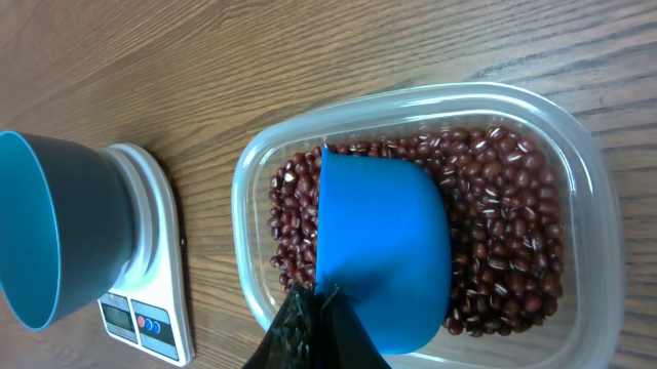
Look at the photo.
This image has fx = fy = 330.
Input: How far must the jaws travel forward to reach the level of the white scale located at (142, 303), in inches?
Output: 7.1 inches
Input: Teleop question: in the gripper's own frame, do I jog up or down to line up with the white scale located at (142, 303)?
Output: down
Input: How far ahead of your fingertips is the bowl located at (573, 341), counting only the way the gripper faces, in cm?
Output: 4.4 centimeters
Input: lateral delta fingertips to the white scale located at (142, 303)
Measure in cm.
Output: left by 18.8 centimeters
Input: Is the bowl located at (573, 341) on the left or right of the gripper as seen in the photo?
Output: right
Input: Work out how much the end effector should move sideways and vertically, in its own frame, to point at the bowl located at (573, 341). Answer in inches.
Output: right by 4.8 inches, down by 2.7 inches
